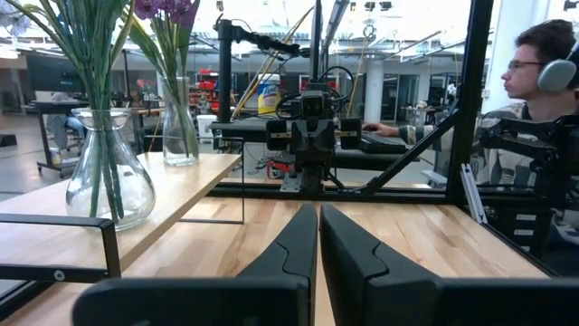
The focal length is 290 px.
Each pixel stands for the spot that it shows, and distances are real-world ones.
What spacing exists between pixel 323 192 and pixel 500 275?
1.302ft

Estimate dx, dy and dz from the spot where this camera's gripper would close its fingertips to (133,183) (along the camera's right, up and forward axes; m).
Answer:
(-0.165, 0.002, 0.174)

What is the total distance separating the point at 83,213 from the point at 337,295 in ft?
0.928

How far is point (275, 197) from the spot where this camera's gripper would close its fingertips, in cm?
65.4

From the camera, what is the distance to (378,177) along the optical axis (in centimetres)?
71.8

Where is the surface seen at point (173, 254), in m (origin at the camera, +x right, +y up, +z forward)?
(-0.201, -0.150, 0.495)

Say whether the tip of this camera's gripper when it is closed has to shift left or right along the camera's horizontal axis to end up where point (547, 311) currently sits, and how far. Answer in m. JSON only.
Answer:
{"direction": "right", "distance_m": 0.021}

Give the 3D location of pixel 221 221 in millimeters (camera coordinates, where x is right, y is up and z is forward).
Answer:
(-150, -117, 618)

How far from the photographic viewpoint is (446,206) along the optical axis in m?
0.721

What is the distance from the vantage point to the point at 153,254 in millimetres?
493

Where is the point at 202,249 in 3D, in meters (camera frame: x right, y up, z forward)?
(-0.157, -0.147, 0.512)

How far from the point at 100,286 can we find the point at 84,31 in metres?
0.322

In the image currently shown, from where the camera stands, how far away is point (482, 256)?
500mm

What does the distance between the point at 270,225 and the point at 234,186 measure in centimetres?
22.7

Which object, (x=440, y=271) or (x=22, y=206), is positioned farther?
(x=440, y=271)

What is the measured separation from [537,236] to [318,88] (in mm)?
689

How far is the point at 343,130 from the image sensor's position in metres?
0.591

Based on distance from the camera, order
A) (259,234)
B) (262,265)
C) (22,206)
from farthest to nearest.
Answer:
(259,234)
(22,206)
(262,265)

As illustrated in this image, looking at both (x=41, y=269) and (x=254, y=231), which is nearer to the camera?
(x=41, y=269)

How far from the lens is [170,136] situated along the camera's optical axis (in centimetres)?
52.4

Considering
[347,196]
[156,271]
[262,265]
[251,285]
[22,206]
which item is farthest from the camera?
[347,196]

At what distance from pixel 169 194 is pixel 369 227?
407mm

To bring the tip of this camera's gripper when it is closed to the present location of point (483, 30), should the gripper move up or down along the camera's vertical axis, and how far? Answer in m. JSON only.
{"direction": "up", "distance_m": 0.297}

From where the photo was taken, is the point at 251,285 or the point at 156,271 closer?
the point at 251,285

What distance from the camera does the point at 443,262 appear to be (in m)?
0.482

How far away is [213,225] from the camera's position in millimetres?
599

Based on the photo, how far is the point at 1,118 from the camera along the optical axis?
3.548 m
